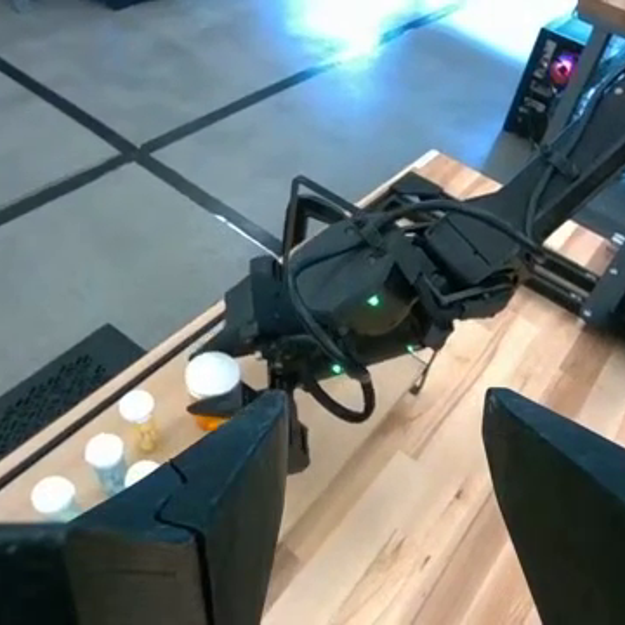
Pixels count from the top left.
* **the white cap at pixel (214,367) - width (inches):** 1.7
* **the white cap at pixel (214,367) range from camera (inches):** 18.4
